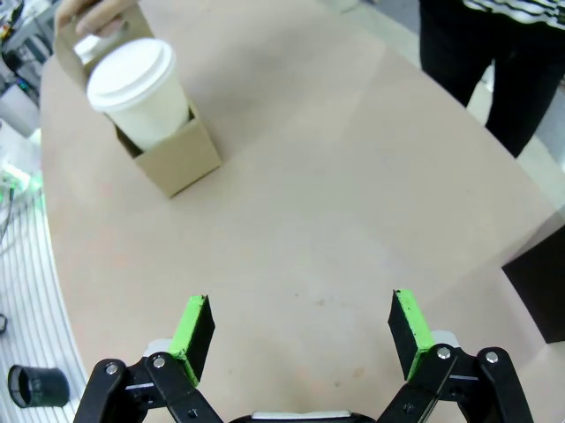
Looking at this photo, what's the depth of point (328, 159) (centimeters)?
37.5
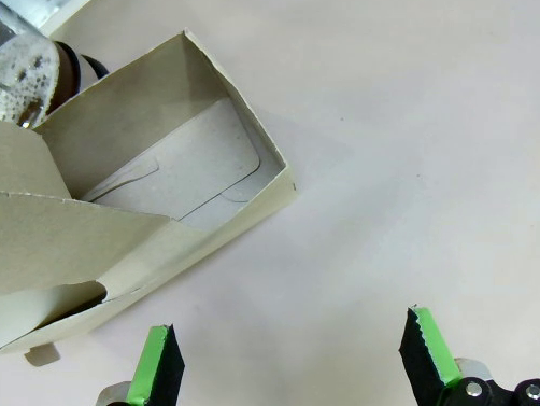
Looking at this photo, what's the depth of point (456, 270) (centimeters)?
22.2
